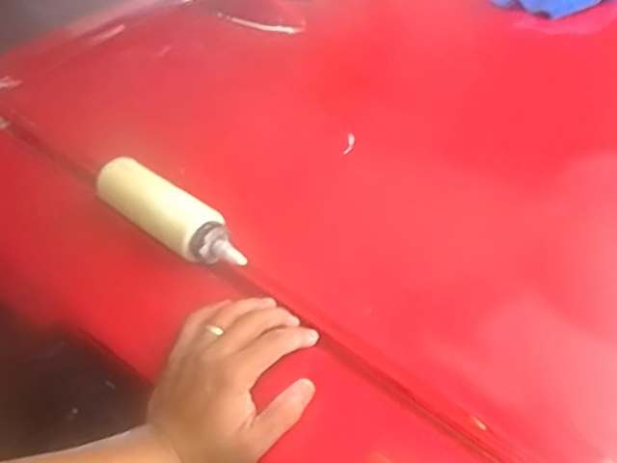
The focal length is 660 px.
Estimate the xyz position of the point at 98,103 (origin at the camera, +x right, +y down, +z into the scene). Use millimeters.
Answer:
(-326, -198, 1020)

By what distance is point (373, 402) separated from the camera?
0.524 m

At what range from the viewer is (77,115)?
1035mm

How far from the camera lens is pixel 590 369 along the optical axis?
1.790ft

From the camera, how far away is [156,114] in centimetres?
105.7

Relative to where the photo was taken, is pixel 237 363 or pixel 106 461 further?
pixel 237 363

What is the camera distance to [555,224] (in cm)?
65.6

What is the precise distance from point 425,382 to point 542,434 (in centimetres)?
9.4

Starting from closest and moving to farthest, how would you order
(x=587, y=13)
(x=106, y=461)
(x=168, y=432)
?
1. (x=106, y=461)
2. (x=168, y=432)
3. (x=587, y=13)

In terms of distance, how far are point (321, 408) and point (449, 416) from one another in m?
0.101

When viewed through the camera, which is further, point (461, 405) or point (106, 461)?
point (461, 405)

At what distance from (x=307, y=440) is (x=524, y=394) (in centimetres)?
17.5

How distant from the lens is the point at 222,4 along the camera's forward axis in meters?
1.082

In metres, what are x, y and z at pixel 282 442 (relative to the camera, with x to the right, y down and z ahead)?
(-0.020, 0.166, 0.516)

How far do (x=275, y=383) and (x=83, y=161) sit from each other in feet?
2.331

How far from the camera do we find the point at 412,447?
0.508 m

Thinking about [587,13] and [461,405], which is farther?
[587,13]

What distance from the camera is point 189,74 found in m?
1.015

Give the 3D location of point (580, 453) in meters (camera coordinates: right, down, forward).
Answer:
(0.204, 0.166, 0.491)

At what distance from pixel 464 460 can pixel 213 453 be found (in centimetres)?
19.0

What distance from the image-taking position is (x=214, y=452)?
490mm

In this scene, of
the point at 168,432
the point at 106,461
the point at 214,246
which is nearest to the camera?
the point at 106,461

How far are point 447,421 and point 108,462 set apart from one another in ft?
0.833
